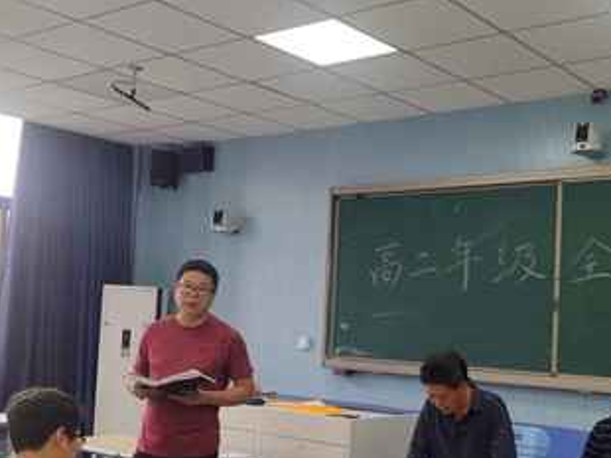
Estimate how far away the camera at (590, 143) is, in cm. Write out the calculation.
Endpoints: (588, 121), (588, 159)
Real size ≈ 22.5 cm
Size in pixels = 159 − 121 = 38 px
Focal length ≈ 850 px
Depth = focal length × real size ÷ size in pixels = 850 × 22.5 ÷ 38 = 503.3 cm
